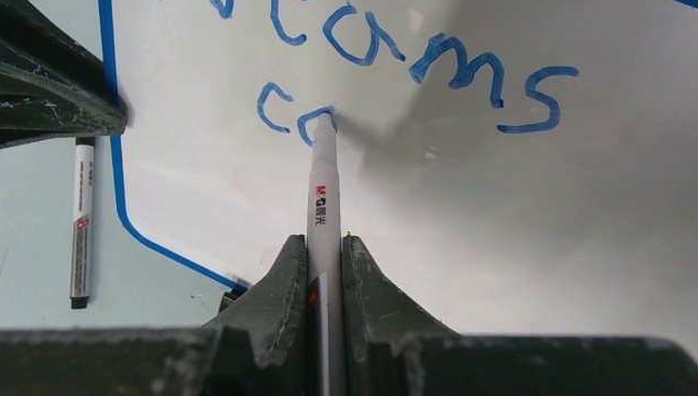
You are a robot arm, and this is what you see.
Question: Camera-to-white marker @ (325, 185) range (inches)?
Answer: 6.0

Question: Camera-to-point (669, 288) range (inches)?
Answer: 7.0

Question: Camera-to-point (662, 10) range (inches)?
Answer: 5.0

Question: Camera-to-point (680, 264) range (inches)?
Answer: 6.7

